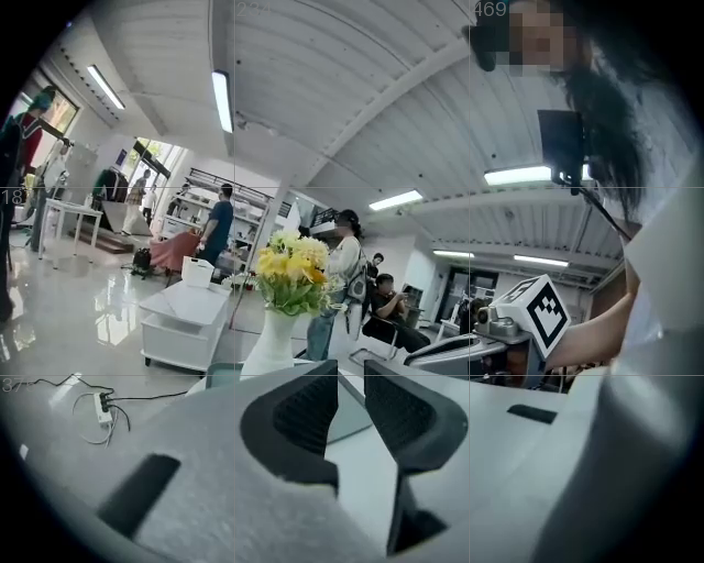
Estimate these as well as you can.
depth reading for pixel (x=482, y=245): 12 ft
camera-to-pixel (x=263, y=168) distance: 10 ft
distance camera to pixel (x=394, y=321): 6 ft
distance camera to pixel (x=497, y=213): 8 ft
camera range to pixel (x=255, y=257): 11 ft
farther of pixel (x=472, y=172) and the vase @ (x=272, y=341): Pixel (x=472, y=172)
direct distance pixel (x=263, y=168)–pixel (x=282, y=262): 14 ft
